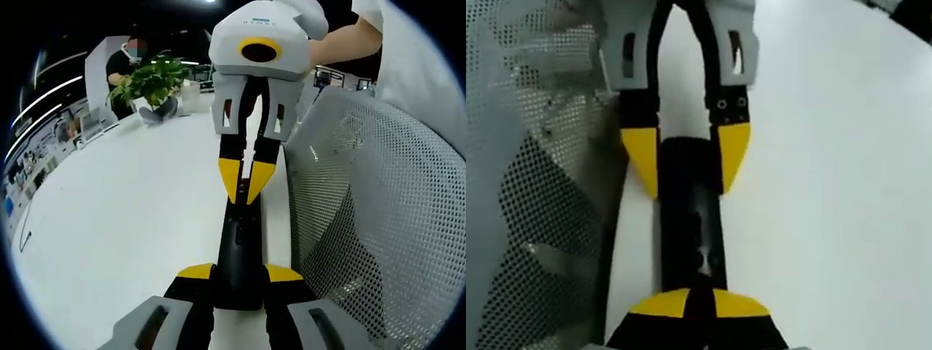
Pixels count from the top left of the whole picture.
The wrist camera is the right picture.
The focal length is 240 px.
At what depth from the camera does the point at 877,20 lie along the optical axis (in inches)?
17.36

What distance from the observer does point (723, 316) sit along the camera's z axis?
0.077 m

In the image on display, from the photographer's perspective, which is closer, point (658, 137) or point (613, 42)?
point (613, 42)

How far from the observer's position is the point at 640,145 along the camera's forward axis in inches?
5.51

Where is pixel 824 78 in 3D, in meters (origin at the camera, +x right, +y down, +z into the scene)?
(0.150, -0.114, 0.247)

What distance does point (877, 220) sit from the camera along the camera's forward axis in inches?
6.62

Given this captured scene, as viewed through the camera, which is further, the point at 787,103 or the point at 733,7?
the point at 787,103

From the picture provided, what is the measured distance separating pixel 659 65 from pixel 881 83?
0.315 m

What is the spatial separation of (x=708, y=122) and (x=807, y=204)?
0.102m

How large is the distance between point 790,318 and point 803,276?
0.030 m

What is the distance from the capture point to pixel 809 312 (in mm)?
134

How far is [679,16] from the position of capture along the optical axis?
0.284 meters

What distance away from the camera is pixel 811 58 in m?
0.266

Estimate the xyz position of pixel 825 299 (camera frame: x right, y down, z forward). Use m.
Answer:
(0.088, 0.087, 0.138)

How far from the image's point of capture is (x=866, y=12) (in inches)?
17.98

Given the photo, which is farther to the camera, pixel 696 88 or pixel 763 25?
pixel 763 25

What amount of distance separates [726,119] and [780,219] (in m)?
0.080
